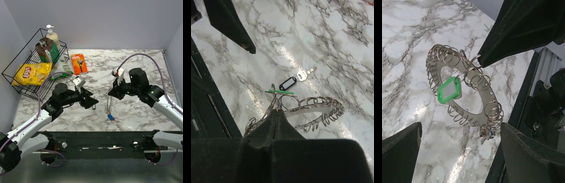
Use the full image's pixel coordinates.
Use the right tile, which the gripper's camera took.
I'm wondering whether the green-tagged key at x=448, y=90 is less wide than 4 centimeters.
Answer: Yep
